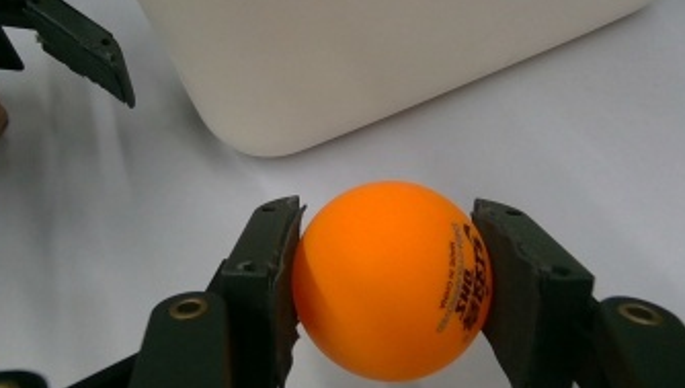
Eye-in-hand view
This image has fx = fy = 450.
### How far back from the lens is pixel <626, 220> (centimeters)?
16.6 cm.

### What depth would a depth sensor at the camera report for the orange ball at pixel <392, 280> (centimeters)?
6.4 cm.

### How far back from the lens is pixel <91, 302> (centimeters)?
17.0 cm.

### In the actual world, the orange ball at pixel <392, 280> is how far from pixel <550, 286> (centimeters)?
2.6 cm.

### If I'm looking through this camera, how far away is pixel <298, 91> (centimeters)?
16.6 cm.

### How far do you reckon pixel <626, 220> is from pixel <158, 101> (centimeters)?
22.0 cm.

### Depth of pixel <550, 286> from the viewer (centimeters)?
6.9 cm.

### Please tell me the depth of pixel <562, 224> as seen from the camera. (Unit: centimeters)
16.8 cm.

